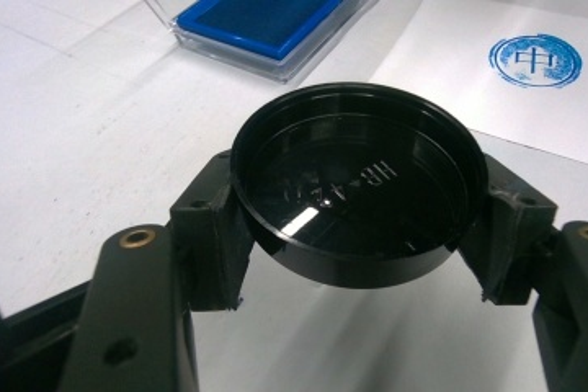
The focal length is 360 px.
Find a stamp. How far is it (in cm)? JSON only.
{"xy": [534, 61], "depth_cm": 18.6}
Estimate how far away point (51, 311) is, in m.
0.056
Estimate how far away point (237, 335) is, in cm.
12.6
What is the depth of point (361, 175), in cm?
8.7
